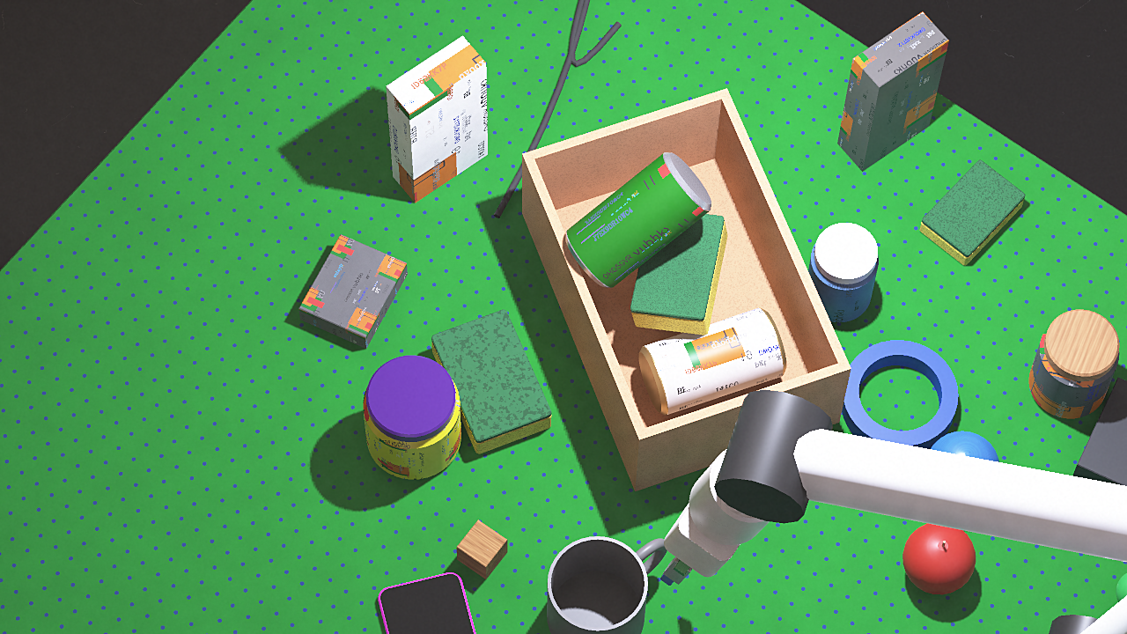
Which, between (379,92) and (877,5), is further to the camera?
(877,5)

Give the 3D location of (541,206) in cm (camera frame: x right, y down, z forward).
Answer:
(-2.0, -10.0, 299.2)

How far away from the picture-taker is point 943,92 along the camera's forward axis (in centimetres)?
418.8

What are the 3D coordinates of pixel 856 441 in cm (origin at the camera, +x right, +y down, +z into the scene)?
(22.6, 9.6, 255.8)

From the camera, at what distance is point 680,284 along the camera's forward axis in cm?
297.5

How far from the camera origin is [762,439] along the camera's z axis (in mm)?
2563

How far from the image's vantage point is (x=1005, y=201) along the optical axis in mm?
3097

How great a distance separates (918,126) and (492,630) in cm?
64.1

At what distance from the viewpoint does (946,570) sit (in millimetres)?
2909

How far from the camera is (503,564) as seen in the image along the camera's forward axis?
2.96m

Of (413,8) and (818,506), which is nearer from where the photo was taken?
(818,506)

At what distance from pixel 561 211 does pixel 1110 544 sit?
0.80 m

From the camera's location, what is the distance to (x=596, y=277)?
2.94 meters

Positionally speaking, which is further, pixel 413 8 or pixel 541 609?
pixel 413 8

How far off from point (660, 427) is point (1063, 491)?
0.49m

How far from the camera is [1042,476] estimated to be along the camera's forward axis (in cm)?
250.9

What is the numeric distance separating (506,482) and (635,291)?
0.21 meters
